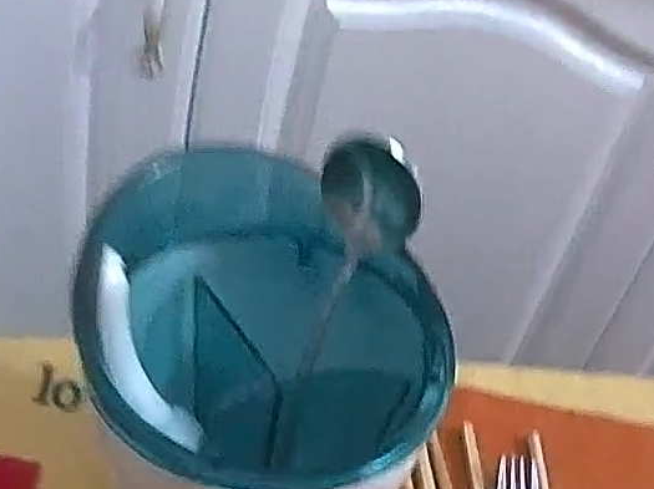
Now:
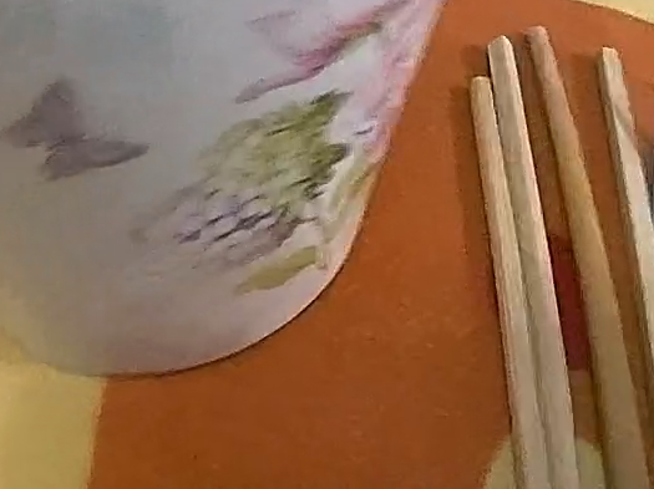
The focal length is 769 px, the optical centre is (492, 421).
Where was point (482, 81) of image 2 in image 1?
hidden
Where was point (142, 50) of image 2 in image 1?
out of view
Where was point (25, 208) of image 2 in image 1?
out of view
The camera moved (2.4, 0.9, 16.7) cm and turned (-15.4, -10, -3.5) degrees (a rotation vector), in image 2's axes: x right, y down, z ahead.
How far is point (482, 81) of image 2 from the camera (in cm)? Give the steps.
Match in image 1: hidden, so can't triangulate
Depth by eye ≈ 18.6 cm
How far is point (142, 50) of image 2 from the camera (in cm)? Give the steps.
Match in image 1: out of view, so can't triangulate
Depth by eye ≈ 6.4 cm
